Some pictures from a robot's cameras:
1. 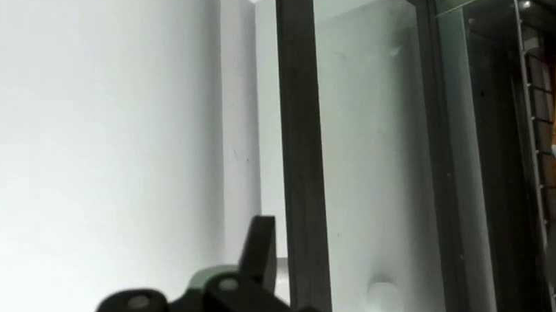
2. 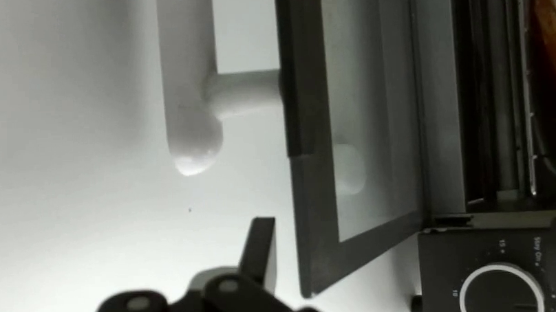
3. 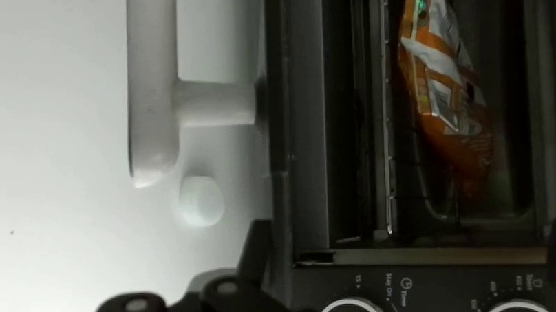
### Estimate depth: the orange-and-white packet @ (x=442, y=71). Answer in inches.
around 12.2 inches

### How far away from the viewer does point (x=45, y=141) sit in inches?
around 7.9 inches

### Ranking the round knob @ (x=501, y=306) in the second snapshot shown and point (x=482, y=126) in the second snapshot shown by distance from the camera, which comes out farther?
point (x=482, y=126) in the second snapshot shown

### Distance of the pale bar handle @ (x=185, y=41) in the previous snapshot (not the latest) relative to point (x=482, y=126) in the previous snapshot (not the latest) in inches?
around 8.3 inches

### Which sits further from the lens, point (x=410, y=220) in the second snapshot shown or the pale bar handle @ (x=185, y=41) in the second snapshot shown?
point (x=410, y=220) in the second snapshot shown

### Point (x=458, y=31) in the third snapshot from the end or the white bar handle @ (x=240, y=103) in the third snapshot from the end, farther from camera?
point (x=458, y=31) in the third snapshot from the end

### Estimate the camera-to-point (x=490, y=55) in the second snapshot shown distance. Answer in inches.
around 11.7 inches

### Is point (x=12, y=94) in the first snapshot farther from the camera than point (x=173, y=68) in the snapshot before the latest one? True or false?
true

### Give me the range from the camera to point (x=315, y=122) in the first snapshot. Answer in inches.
around 10.1 inches

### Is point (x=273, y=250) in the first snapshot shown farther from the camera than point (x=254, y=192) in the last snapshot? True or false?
false

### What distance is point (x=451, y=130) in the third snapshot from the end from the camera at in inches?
around 14.6 inches

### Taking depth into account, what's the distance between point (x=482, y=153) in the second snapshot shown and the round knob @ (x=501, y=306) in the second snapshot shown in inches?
around 3.8 inches

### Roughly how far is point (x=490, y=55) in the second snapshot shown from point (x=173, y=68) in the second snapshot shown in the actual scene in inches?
around 8.5 inches

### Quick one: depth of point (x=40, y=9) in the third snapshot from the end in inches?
around 10.1 inches

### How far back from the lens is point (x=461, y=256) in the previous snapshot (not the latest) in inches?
around 10.7 inches

